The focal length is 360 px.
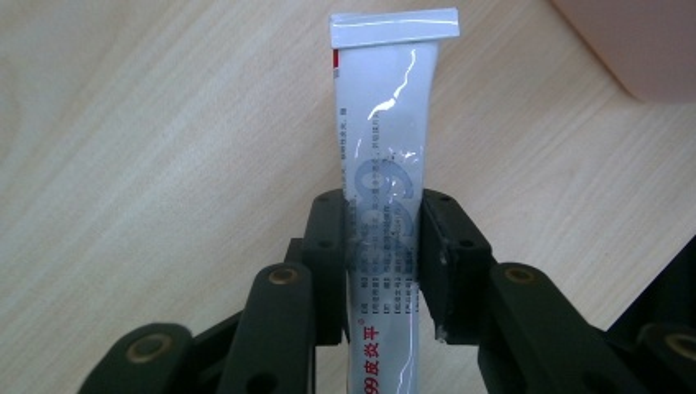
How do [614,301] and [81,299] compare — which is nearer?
[81,299]

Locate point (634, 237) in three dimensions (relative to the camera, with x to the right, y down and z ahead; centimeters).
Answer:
(13.5, 1.9, 16.7)

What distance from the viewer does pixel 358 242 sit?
94 mm

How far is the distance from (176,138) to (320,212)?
0.075 m

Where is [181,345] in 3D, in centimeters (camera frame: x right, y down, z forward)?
(-2.7, 2.4, 5.6)

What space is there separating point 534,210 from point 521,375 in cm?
11.3

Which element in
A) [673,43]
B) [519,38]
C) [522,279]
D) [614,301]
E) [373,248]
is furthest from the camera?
[614,301]

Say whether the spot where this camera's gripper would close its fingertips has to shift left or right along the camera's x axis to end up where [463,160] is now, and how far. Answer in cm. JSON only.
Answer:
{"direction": "right", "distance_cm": 3.9}

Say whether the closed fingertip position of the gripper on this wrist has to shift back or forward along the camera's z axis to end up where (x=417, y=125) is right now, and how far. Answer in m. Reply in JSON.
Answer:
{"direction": "back", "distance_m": 0.027}

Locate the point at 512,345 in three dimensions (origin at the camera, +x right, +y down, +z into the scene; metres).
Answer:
(0.028, 0.025, 0.060)

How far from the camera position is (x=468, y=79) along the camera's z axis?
147mm

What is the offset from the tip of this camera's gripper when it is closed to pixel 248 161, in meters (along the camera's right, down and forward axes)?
(-0.048, -0.021, 0.024)

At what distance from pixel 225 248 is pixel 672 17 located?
175 millimetres

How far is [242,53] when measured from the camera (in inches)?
5.22

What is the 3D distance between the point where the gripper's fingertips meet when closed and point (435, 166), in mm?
49

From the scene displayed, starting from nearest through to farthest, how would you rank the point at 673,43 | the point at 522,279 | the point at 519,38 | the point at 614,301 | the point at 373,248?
the point at 522,279, the point at 373,248, the point at 673,43, the point at 519,38, the point at 614,301

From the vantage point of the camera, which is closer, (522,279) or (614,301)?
(522,279)

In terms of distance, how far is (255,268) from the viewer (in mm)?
142

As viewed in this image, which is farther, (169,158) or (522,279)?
(169,158)

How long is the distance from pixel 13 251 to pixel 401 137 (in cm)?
14.4

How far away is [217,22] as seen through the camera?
0.130m

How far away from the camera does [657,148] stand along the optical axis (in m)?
0.164

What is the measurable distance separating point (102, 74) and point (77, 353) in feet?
0.344

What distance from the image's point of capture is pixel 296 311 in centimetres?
6.1

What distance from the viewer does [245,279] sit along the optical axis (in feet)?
0.465

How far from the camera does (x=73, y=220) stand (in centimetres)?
13.0

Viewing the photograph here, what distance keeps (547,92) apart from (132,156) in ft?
0.556
